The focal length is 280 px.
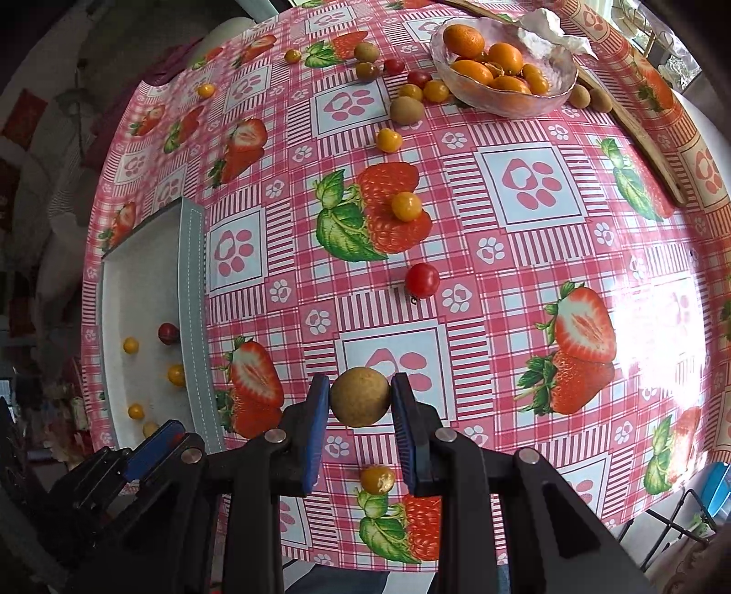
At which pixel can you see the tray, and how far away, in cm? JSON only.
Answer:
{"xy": [151, 274], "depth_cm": 27.1}

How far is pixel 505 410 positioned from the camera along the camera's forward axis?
0.161m

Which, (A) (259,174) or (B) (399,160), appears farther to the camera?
(A) (259,174)

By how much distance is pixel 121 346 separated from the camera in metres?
0.288

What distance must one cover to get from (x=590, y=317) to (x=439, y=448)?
159 millimetres

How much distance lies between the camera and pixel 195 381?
0.684 feet

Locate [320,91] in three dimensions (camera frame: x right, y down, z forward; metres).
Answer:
(-0.039, -0.231, 0.226)

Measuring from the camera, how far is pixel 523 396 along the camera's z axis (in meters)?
0.158

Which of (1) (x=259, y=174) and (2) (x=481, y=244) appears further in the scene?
(1) (x=259, y=174)

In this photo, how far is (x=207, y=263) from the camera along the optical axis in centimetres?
24.6

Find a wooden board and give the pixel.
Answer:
[649,151]

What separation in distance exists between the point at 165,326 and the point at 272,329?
124 mm

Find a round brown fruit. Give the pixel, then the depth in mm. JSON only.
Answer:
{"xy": [361, 396], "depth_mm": 110}

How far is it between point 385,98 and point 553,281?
0.695 feet

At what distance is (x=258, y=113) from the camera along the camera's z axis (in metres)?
0.247

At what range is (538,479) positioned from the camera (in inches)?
2.03

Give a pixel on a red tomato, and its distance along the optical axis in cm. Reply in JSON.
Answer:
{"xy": [423, 280], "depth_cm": 16.8}

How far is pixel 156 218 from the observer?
9.57 inches

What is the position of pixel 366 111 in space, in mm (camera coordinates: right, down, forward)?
(7, -181, 208)

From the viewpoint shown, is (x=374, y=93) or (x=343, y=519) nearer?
(x=343, y=519)

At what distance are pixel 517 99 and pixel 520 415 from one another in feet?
0.714
